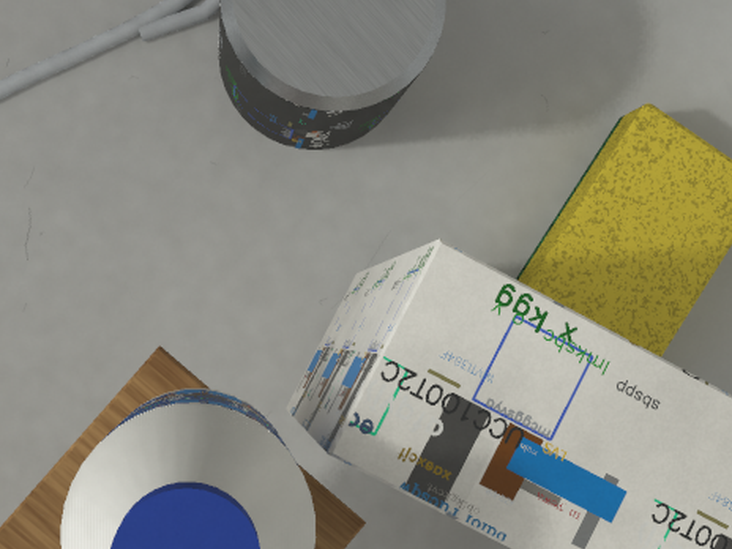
The real-world distance between pixel <239, 511> and the can at <327, 19> is approximately 225mm.
In camera coordinates, the can at <327, 19> has a depth of 473mm.
In camera coordinates, the box at <605, 463> has a depth of 366mm.
From where the picture was taken, pixel <163, 516> is about 288mm away.
In the real scene, pixel <163, 516> and the box at <605, 463> are separated by 127mm, point to point.
For pixel <32, 275> versus pixel <239, 511>, the deeper object is pixel <32, 275>.
The camera sees pixel <723, 467> at a depth of 369mm.
The depth of pixel <546, 303> is 366mm.
